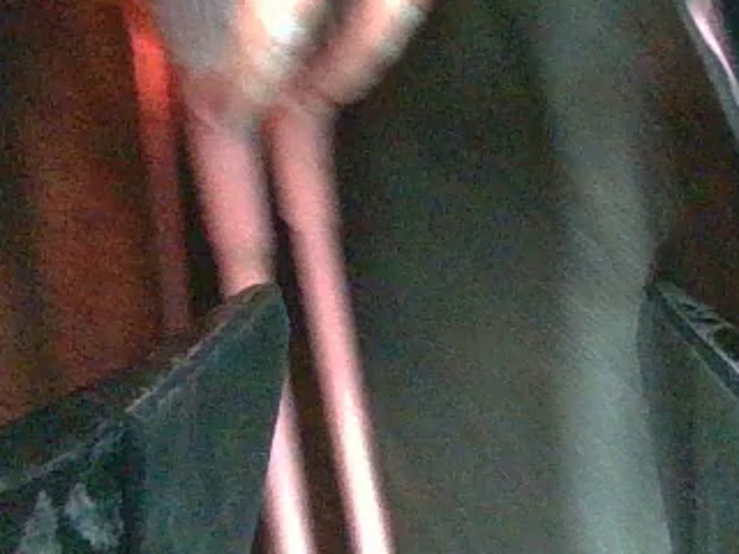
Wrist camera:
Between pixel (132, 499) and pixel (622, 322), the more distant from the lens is pixel (622, 322).
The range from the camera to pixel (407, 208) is 15.3 cm.
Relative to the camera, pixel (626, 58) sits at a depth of 12.7 cm.
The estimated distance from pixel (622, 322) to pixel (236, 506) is 6.3 cm.
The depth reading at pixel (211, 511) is 11.6 cm.
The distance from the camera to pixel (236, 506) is 12.7 cm.
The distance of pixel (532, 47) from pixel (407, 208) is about 3.5 cm.
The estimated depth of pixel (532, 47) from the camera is 13.5 cm.
